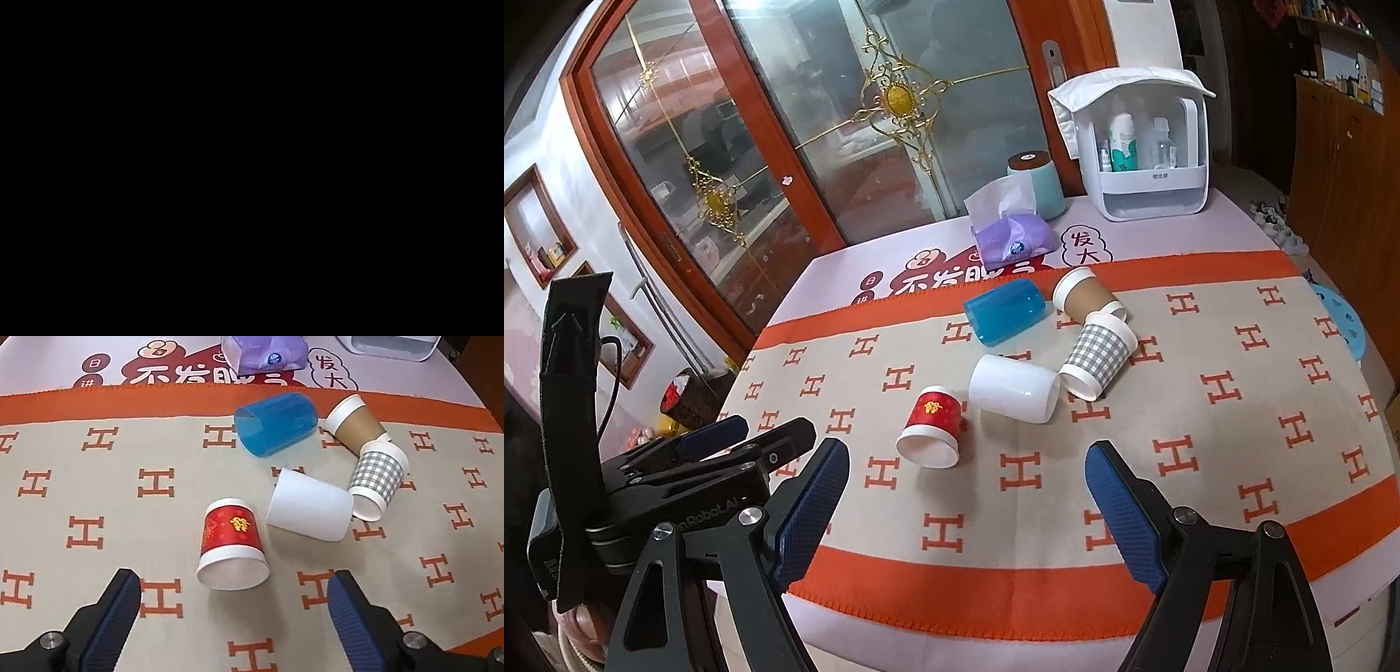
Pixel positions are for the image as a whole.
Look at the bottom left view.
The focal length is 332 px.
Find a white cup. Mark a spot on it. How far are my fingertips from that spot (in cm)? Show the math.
Where the fingertips would meet: at (234, 571), depth ≈ 13.1 cm
White cup: at (309, 507), depth ≈ 36.0 cm
Ahead = object depth − fingertip depth = 36.0 − 13.1 = 22.9 cm
Right of the fingertips ≈ 8.2 cm
Down from the fingertips ≈ -0.9 cm
Total distance = √(ahead² + right² + down²) = √(22.9² + 8.2² + (-0.9)²) = 24.3 cm
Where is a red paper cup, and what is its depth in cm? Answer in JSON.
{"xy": [231, 547], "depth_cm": 30.8}
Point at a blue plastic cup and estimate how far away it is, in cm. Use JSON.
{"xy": [276, 422], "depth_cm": 43.0}
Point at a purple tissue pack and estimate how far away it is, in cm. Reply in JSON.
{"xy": [263, 347], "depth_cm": 54.5}
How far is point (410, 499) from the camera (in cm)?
44.4
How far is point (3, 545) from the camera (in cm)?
34.3
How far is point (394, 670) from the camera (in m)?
0.068
